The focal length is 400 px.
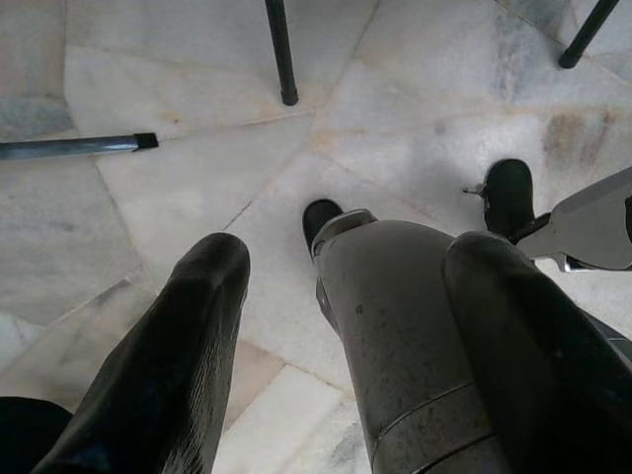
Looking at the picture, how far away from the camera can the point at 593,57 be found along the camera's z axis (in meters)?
0.569

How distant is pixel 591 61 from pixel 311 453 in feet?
2.435

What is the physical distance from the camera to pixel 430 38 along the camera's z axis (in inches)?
22.07

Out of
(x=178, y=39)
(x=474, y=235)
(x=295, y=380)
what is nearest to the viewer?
(x=474, y=235)

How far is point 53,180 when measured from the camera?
0.576m

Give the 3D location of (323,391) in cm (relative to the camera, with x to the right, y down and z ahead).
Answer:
(1.1, 24.5, 62.4)

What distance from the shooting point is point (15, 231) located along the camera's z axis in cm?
58.3

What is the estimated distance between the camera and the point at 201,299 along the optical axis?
0.221 feet

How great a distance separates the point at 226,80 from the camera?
0.561 metres

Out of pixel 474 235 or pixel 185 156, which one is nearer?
pixel 474 235

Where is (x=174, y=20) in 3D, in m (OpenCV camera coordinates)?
(-0.198, -0.303, 0.542)

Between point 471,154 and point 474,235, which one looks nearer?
point 474,235

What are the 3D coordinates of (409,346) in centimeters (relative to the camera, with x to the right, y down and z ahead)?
(2.5, 2.9, 10.6)

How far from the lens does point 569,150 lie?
1.926 feet

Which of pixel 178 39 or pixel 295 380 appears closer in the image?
pixel 178 39

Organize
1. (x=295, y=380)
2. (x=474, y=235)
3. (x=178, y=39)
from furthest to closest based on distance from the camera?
(x=295, y=380) > (x=178, y=39) > (x=474, y=235)

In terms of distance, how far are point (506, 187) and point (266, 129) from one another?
14.12 inches

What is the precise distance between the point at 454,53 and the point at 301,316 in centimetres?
44.9

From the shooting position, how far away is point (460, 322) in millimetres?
90

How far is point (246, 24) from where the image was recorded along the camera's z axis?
549 mm

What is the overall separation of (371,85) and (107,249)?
46.4 cm

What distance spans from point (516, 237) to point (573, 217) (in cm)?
15.2

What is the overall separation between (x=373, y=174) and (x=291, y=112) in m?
0.150
